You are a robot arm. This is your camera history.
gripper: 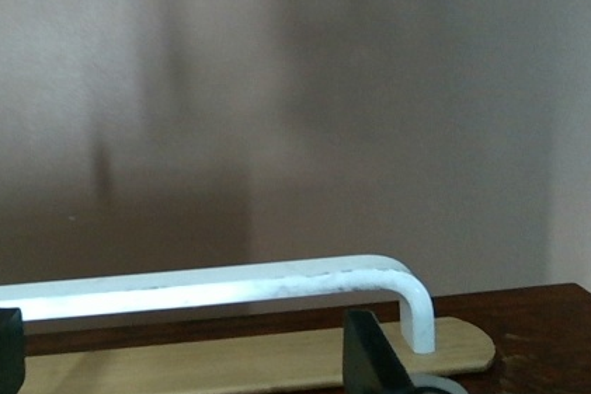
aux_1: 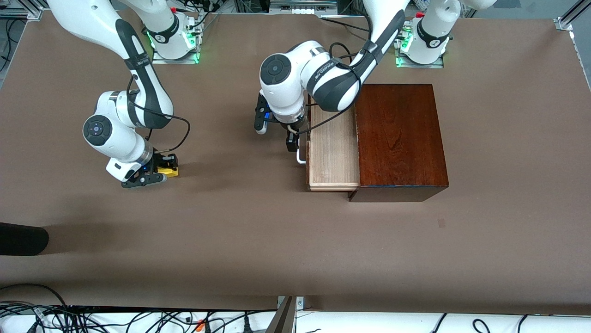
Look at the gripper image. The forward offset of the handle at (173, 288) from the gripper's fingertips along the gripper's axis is 0.4 in.
